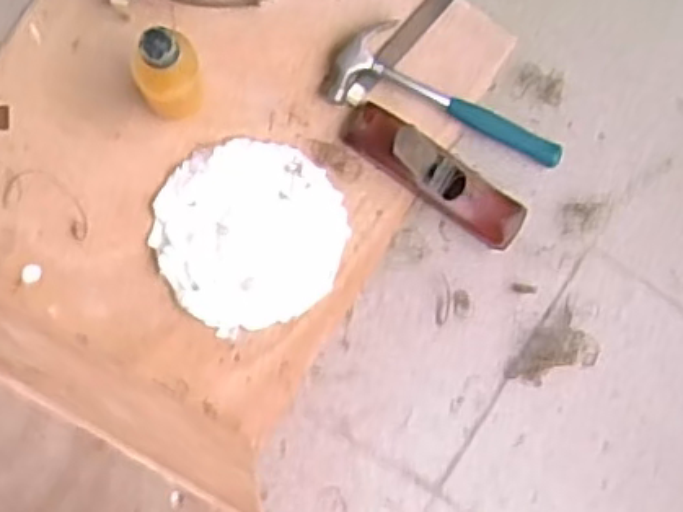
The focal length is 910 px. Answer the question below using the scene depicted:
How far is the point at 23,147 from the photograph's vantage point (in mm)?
862

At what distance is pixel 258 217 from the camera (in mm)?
877

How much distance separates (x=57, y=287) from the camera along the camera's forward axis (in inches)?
33.77

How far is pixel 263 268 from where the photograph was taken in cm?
88.0

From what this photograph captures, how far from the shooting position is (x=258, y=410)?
2.893 feet

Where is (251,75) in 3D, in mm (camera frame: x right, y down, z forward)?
(-87, -175, 889)

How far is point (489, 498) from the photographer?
901 millimetres

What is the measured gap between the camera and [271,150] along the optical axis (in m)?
0.882

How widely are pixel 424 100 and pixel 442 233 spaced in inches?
5.28

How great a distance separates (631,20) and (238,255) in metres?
0.469

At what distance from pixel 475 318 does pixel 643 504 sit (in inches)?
9.97

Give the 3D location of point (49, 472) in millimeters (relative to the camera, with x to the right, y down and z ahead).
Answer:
(-178, 132, 561)

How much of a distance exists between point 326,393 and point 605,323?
11.39 inches

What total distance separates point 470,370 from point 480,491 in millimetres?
119

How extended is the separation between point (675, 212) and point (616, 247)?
0.074 meters

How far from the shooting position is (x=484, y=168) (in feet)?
3.012

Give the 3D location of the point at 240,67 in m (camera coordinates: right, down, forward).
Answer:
(-0.098, -0.182, 0.887)

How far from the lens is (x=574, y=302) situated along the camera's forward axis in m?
0.919
